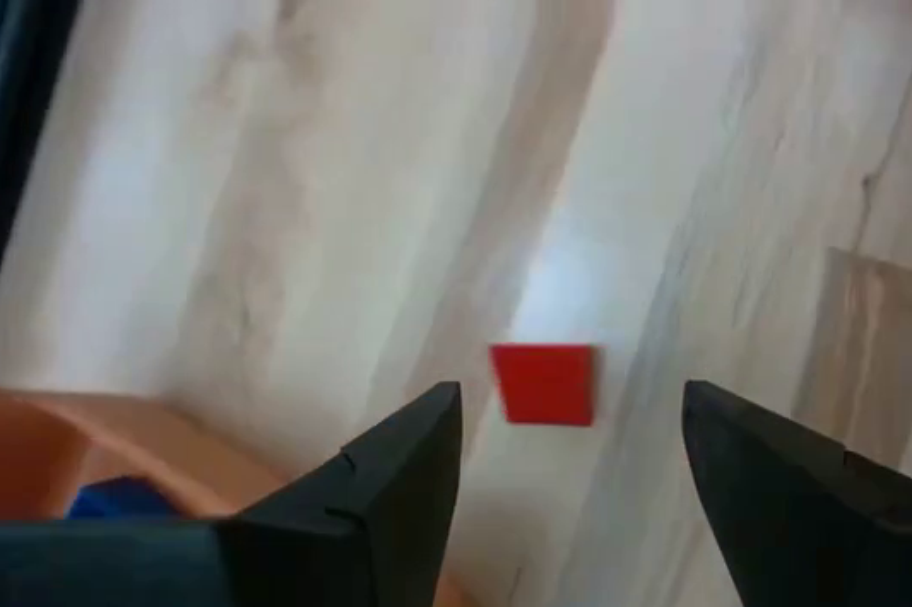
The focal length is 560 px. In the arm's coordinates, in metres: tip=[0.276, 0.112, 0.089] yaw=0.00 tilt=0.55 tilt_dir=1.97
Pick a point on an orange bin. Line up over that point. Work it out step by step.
Orange bin: at (38, 453)
Spot straight below the gripper: (608, 405)
Gap right in the picture ~ -0.206 m
Gap up in the picture ~ -0.018 m
Picture right, in the arm's axes = (cos(yaw), sin(yaw)) = (cos(0.00), sin(0.00)) = (1.000, 0.000)
Picture up, in the arm's axes = (-sin(yaw), cos(yaw)) = (0.000, 1.000)
Move = gap right * picture right + gap up * picture up = -0.206 * (1.000, 0.000) + (-0.018) * (0.000, 1.000) = (-0.206, -0.018) m
Goal = tip + move = (0.276, 0.112) + (-0.206, -0.018) = (0.070, 0.094) m
Distance to move = sqrt((-0.206)**2 + (-0.018)**2) = 0.207 m
Lined up before moving (within 0.02 m)? 0.207 >= 0.02, so no
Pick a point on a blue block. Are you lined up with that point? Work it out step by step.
Blue block: at (115, 501)
Spot straight below the gripper: (608, 405)
Gap right in the picture ~ -0.163 m
Gap up in the picture ~ -0.032 m
Picture right, in the arm's axes = (cos(yaw), sin(yaw)) = (cos(0.00), sin(0.00)) = (1.000, 0.000)
Picture up, in the arm's axes = (-sin(yaw), cos(yaw)) = (0.000, 1.000)
Move = gap right * picture right + gap up * picture up = -0.163 * (1.000, 0.000) + (-0.032) * (0.000, 1.000) = (-0.163, -0.032) m
Goal = tip + move = (0.276, 0.112) + (-0.163, -0.032) = (0.113, 0.080) m
Distance to move = sqrt((-0.163)**2 + (-0.032)**2) = 0.166 m
Lined up (within 0.02 m)? 0.166 >= 0.02, so no
